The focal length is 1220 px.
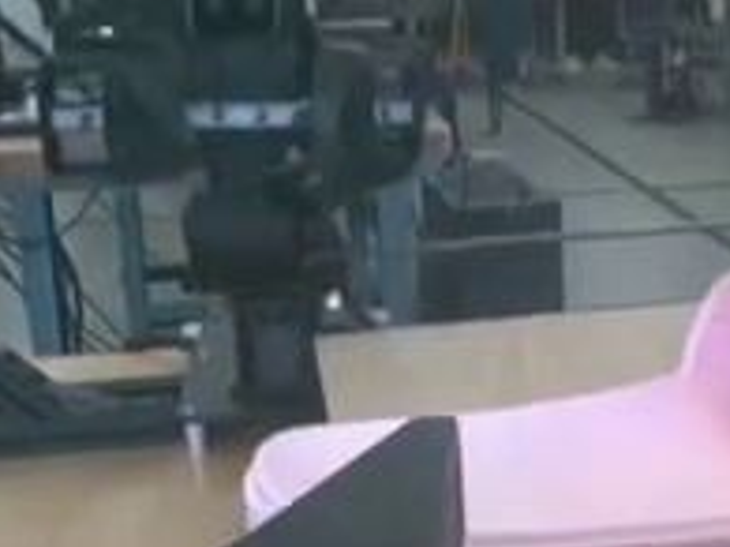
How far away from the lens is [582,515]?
25.8cm

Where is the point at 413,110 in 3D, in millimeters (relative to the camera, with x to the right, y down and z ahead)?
(28, -88, 660)

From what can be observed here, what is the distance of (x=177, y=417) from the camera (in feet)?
2.59

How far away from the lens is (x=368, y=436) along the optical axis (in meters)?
0.31

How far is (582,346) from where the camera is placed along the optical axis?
1.545 ft

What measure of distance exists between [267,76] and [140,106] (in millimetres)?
64

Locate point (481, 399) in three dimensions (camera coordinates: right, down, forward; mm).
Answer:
(42, 45, 429)

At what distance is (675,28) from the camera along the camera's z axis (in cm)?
453.9

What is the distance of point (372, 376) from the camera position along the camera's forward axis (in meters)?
0.45

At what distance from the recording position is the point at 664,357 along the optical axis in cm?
45.4

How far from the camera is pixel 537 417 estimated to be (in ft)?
1.04

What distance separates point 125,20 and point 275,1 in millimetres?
76

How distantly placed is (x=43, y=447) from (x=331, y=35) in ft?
1.08

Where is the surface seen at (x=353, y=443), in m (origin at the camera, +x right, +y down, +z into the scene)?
(-0.002, 0.042, 0.306)

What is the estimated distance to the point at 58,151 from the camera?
24.49 inches
